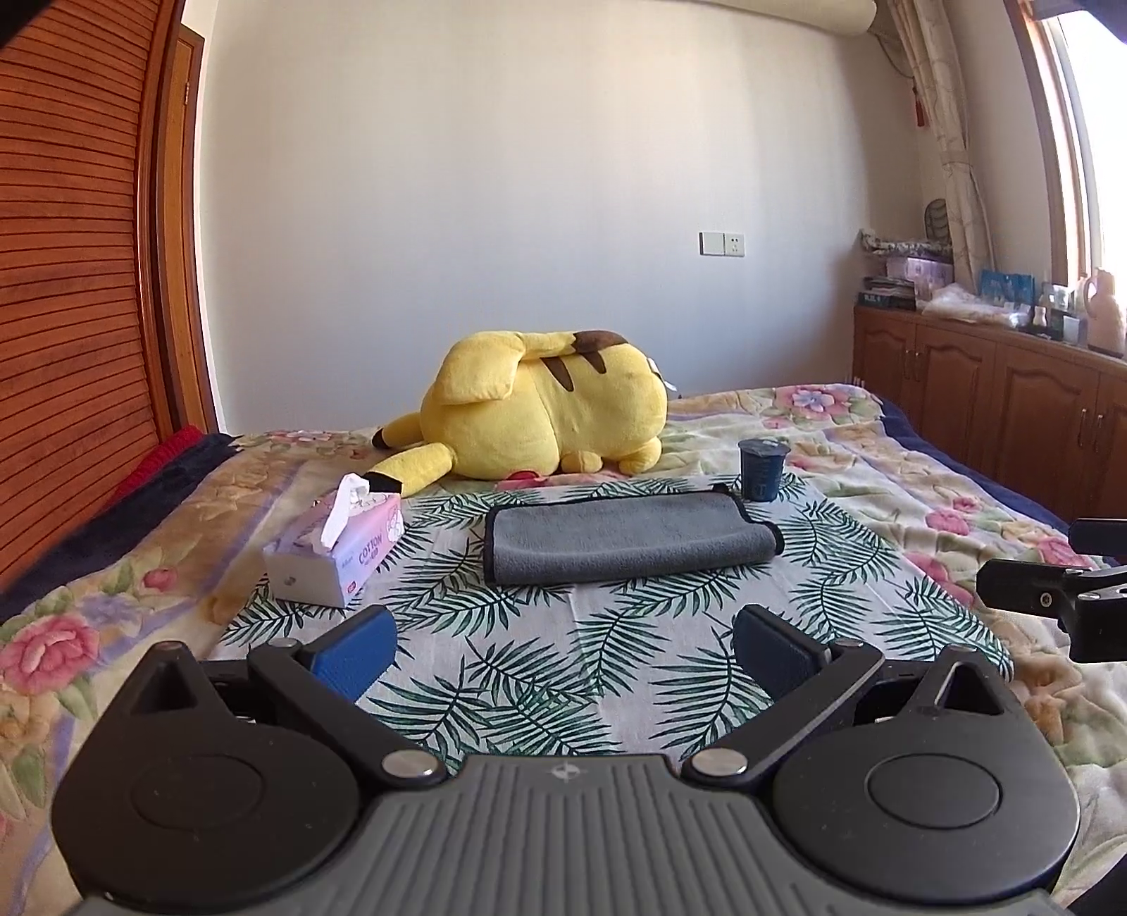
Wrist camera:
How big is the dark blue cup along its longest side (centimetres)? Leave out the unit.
7.9
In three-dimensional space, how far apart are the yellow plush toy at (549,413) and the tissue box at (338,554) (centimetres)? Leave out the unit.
42.4
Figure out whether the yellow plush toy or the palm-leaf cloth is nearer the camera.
palm-leaf cloth
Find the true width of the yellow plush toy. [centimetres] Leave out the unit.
21.5
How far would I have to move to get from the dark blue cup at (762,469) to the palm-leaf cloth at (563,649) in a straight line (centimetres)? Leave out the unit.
36.5
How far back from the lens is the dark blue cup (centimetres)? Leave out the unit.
61.7
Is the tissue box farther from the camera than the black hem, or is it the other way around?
black hem
